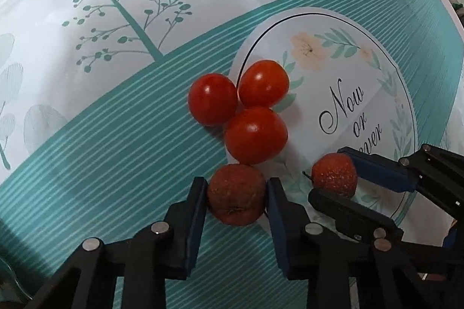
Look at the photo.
The brown wrinkled round fruit at 237,188 measures 0.028 m across.
